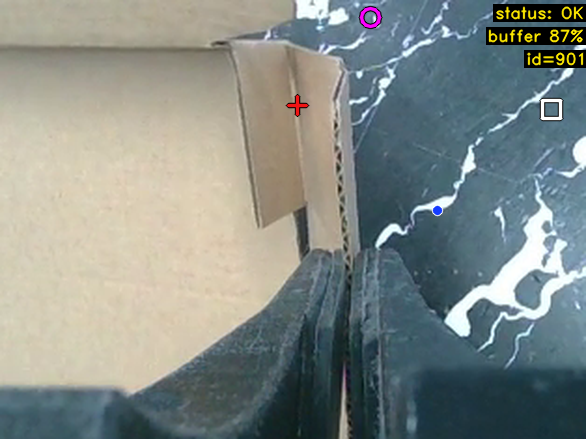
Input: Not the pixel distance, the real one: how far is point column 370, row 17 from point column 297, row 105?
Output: 0.112m
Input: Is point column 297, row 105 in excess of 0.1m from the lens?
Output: yes
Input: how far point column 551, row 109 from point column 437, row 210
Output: 0.050m
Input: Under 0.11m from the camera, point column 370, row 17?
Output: no
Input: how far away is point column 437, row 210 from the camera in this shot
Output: 0.242m
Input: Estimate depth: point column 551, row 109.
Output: 0.233m
